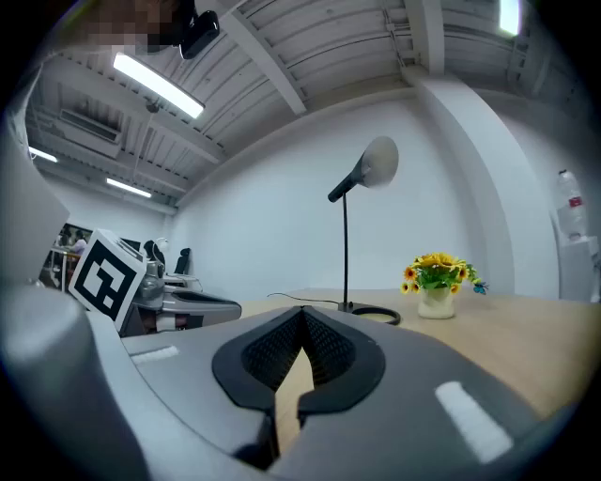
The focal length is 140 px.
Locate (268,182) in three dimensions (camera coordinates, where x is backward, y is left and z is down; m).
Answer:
(-1.593, 0.390, -0.651)

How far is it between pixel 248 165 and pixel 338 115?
4.611 ft

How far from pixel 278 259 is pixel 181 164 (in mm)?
3761

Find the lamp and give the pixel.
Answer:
[345, 245]

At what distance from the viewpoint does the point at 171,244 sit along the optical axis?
3304mm

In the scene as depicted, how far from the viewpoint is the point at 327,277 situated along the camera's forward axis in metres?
1.011

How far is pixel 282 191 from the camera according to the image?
144.1 centimetres

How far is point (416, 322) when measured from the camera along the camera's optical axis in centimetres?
25.0

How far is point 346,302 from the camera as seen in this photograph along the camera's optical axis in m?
0.432

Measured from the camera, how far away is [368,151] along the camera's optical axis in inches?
12.34

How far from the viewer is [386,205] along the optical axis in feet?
2.924

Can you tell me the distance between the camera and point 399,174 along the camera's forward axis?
0.882 m

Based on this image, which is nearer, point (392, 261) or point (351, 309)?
point (351, 309)

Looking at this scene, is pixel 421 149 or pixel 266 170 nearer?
pixel 421 149

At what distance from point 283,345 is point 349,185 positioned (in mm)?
499

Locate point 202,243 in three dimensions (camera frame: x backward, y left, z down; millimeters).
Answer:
(-2191, 1728, 107)

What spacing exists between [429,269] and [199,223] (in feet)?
10.357

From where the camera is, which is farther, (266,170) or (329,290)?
(266,170)
